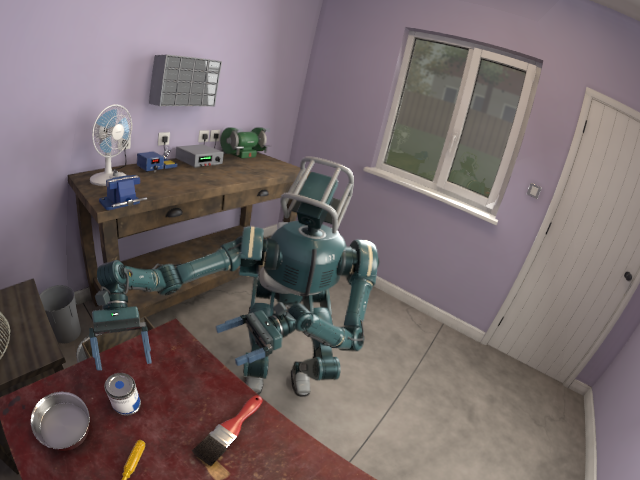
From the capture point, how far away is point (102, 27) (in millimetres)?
1165

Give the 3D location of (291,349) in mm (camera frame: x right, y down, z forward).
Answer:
(-175, 672, 1899)

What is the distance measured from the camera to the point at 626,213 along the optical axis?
144.0 centimetres

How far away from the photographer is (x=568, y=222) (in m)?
1.72

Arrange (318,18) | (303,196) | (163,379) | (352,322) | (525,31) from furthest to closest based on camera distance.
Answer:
(318,18) > (525,31) > (352,322) > (303,196) > (163,379)

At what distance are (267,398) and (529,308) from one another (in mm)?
1909

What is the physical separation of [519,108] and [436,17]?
0.89m

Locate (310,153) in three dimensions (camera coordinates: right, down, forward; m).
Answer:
(-0.085, -0.771, 2.808)

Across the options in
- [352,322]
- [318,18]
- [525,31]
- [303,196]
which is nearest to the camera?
[303,196]

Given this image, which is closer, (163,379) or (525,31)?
(163,379)

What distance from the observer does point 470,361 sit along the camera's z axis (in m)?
2.07

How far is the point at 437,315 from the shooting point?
8.066ft

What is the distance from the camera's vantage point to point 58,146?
1.28m

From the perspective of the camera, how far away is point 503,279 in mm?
2087

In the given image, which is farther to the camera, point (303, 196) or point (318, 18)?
point (318, 18)

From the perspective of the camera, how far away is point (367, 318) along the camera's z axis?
2331 mm

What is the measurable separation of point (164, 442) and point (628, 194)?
8.539ft

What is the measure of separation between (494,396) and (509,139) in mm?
1748

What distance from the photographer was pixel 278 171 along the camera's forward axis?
2.11 metres

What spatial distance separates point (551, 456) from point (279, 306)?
2.00m

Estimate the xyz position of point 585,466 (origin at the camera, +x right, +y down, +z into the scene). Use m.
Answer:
(1.704, 1.453, 1.195)

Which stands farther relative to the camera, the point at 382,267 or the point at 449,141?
the point at 382,267

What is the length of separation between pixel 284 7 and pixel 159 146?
1.44 metres
